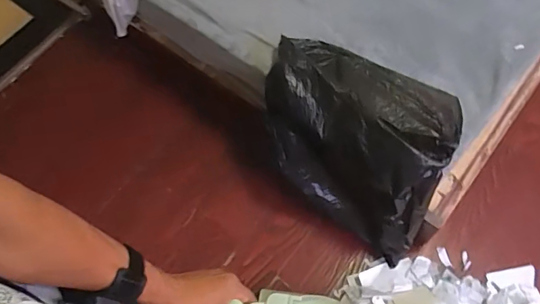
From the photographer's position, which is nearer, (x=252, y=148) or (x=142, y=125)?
(x=252, y=148)

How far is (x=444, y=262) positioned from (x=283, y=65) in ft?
2.531

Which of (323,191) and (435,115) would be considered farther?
(323,191)

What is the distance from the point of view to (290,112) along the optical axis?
1080 millimetres

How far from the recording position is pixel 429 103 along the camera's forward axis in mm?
1054

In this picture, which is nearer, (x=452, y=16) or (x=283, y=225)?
(x=452, y=16)

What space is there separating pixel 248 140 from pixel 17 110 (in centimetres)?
97.4

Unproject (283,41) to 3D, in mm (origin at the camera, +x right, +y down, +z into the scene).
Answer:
(33, -276, 1094)

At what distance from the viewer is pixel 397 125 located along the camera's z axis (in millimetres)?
1036

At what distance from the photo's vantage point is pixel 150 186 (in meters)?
1.504

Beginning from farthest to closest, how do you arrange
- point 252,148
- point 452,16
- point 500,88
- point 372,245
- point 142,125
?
point 142,125 > point 252,148 > point 372,245 > point 452,16 > point 500,88

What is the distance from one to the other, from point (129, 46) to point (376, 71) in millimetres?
1143

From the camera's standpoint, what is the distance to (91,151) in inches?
66.48

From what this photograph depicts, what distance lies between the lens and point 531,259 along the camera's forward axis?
1.292m

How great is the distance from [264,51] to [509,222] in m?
0.914

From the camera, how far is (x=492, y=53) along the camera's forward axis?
3.679 feet

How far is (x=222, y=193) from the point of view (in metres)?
1.456

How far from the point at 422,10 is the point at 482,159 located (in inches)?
17.41

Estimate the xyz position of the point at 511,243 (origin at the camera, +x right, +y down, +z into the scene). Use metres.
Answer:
(0.725, 0.276, 1.314)

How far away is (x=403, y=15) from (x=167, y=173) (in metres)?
0.909

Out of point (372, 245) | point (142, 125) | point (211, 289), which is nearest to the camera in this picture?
point (211, 289)

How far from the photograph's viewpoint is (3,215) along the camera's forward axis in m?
0.359

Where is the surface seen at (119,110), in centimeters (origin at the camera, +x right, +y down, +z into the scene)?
(-61.1, -16.7, 177.7)
